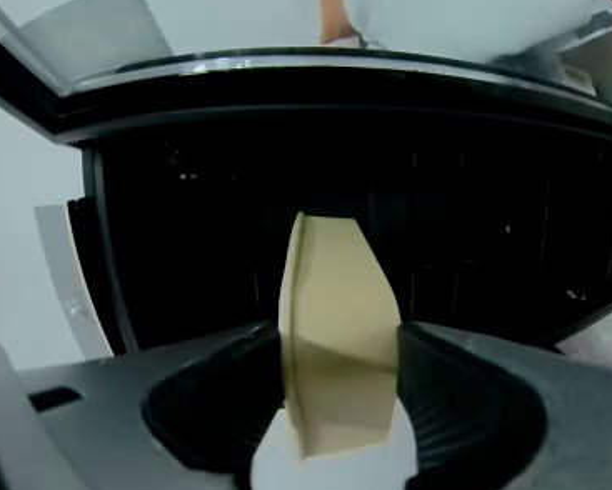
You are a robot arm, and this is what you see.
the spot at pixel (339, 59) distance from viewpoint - 14.8 cm
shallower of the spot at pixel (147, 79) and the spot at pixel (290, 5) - The spot at pixel (147, 79)
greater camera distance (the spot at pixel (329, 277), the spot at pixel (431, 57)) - The spot at pixel (431, 57)
